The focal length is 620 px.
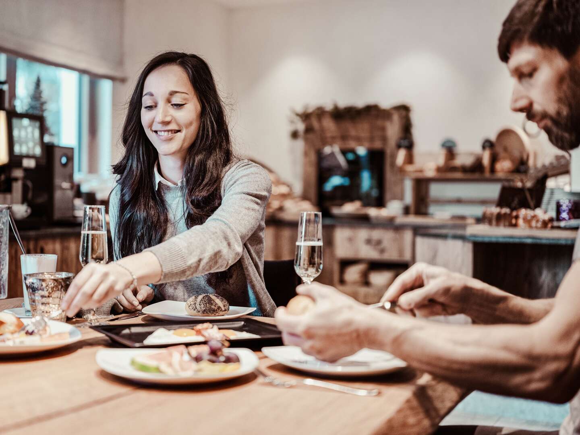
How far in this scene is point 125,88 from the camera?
614cm

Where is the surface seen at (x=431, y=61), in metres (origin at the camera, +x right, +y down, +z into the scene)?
(1.53, -1.68, 6.75)

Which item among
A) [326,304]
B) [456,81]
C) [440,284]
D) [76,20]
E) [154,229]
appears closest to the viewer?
[326,304]

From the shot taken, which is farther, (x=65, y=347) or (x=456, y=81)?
(x=456, y=81)

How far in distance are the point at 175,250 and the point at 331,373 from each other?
479mm

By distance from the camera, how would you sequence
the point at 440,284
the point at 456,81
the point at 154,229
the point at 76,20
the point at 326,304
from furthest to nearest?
1. the point at 456,81
2. the point at 76,20
3. the point at 154,229
4. the point at 440,284
5. the point at 326,304

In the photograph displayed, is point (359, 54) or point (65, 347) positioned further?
point (359, 54)

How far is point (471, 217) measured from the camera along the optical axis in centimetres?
609

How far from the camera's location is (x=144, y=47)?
6.32 metres

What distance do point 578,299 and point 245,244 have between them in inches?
46.6

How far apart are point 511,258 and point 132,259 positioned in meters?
3.18

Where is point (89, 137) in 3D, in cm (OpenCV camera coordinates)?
(-192, -77, 598)

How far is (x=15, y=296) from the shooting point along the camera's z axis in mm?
3477

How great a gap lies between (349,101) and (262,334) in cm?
599

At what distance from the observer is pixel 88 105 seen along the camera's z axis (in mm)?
5941

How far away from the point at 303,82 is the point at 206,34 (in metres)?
1.26

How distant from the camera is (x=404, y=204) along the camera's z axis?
6680 mm

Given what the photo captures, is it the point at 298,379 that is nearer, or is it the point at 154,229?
the point at 298,379

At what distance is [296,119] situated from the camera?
23.7ft

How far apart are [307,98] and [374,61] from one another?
0.87 metres

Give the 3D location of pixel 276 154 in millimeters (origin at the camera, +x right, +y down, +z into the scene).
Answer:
(-155, -749, 7383)

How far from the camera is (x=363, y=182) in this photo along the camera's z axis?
7.02 m

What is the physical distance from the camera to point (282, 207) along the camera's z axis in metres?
6.08
